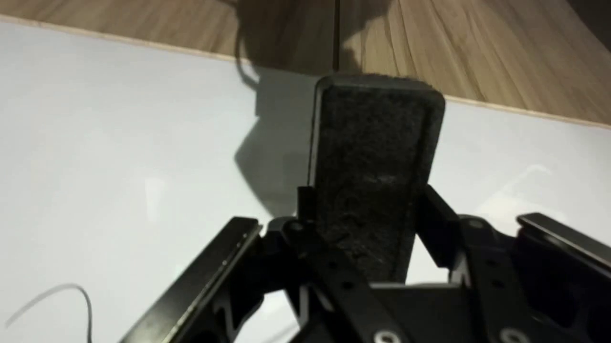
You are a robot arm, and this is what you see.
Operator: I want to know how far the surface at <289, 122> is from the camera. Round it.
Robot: 46 centimeters
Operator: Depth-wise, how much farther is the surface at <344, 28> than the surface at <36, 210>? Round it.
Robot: 27 centimeters
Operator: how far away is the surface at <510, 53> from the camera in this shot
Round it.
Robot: 64 centimeters
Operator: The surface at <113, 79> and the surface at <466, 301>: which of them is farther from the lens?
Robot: the surface at <113, 79>
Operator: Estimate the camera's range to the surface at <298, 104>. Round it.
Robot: 48 centimeters
